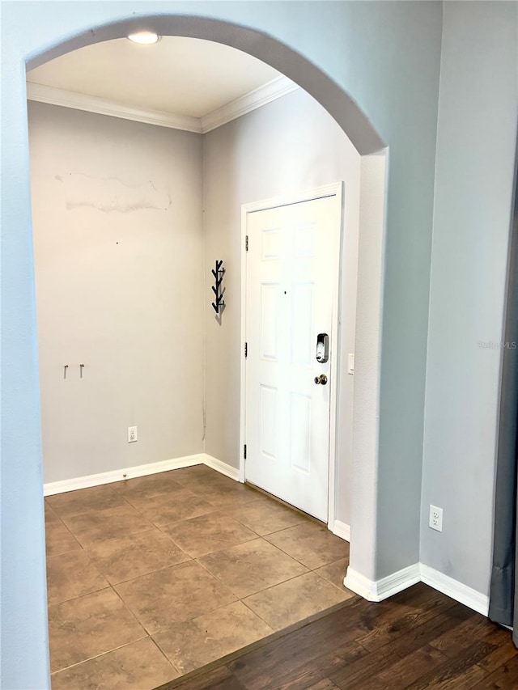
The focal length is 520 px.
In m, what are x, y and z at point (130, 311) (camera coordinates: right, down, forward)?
(-0.95, -0.25, 3.88)

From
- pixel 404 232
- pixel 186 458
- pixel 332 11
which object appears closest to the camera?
pixel 332 11

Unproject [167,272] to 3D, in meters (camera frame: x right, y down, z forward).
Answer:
(-0.70, -0.56, 4.03)

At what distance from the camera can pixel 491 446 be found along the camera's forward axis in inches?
88.3

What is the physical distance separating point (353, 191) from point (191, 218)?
65.1 inches

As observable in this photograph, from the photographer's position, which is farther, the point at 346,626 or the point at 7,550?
the point at 346,626

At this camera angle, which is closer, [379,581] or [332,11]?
[332,11]

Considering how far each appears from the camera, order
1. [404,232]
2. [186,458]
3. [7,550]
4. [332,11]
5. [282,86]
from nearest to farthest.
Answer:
[7,550], [332,11], [404,232], [282,86], [186,458]

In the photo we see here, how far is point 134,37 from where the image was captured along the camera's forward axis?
2658 millimetres

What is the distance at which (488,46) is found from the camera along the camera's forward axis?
218cm

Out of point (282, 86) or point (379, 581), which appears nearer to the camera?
point (379, 581)

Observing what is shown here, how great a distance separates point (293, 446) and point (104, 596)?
1.44 metres

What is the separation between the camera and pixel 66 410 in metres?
3.67

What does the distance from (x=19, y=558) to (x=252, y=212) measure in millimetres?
2749

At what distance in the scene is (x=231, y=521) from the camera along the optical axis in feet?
10.6

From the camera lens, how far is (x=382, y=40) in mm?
2152

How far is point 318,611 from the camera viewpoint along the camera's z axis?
231 centimetres

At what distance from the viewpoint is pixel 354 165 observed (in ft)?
9.26

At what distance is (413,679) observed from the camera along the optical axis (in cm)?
191

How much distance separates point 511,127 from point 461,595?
2.03m

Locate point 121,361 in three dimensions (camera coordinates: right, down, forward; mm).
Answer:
(-1015, 120, 3885)

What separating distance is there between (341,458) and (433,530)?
2.16 feet

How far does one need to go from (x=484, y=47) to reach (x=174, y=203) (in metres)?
2.42
